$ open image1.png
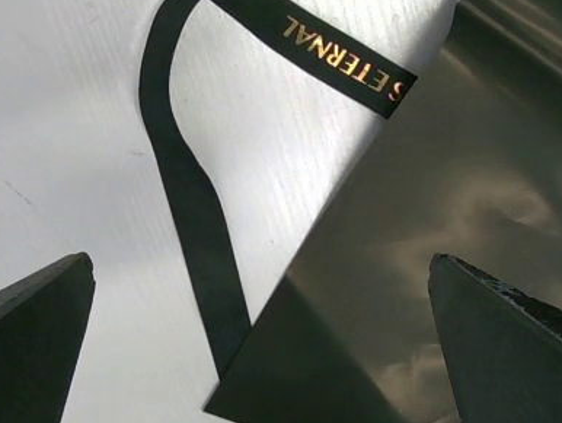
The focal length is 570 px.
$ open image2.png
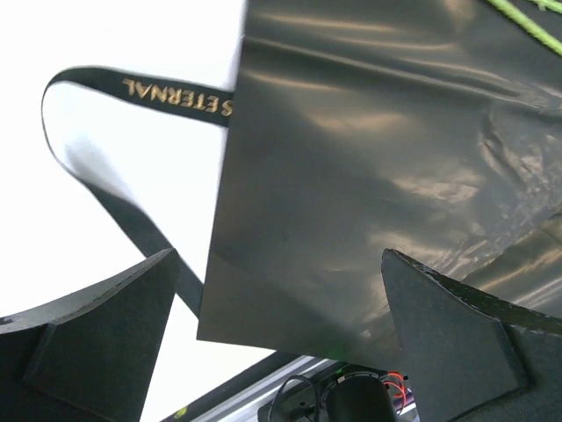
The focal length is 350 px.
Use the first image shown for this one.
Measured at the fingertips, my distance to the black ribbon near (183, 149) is 5 inches.
